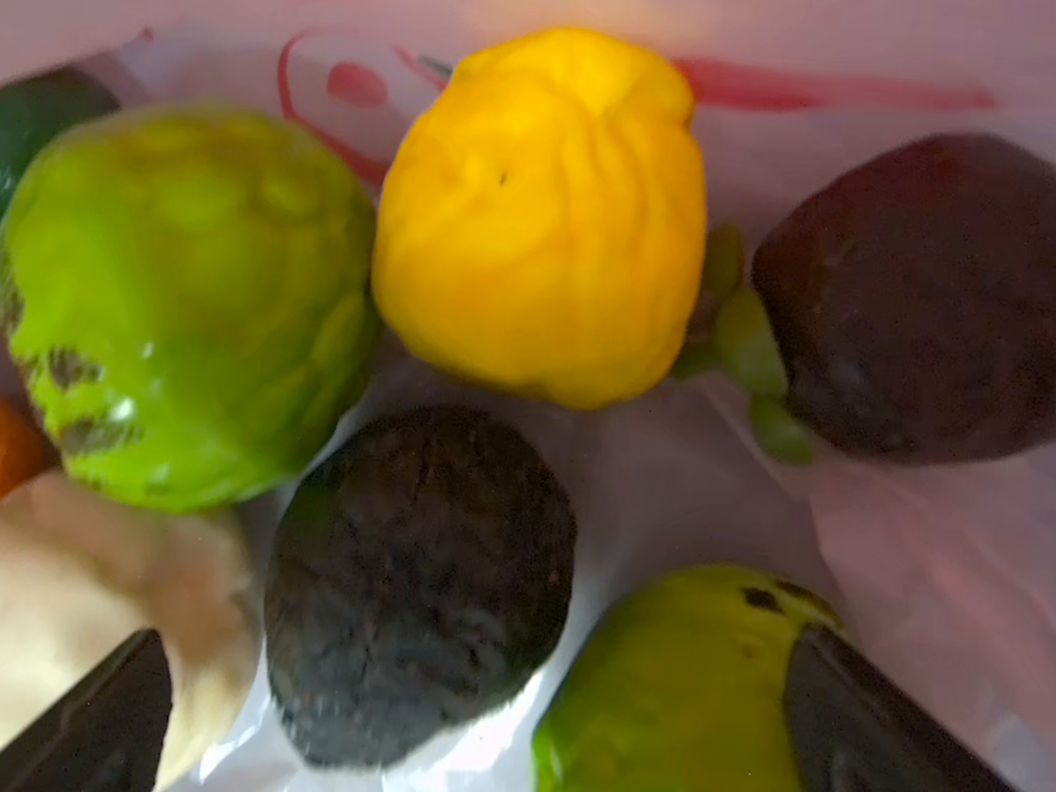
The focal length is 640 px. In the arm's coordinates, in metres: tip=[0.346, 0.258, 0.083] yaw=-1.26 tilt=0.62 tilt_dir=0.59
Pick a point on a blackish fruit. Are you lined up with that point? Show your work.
Blackish fruit: pixel (416, 578)
Going straight down, the gripper lands at: (480, 626)
Error right in the picture ≈ -0.011 m
Error up in the picture ≈ 0.008 m
Picture right, in the arm's axes = (cos(yaw), sin(yaw)) = (cos(-1.26), sin(-1.26)) = (0.306, -0.952)
Picture up, in the arm's axes = (-sin(yaw), cos(yaw)) = (0.952, 0.306)
Move = error right * picture right + error up * picture up = -0.011 * (0.306, -0.952) + 0.008 * (0.952, 0.306) = (0.004, 0.013) m
Target = tip + move = (0.346, 0.258) + (0.004, 0.013) = (0.350, 0.271) m
Distance to move = sqrt(0.004^2 + 0.013^2) = 0.014 m
Lined up (within 0.02 m)? 0.014 < 0.02, so yes
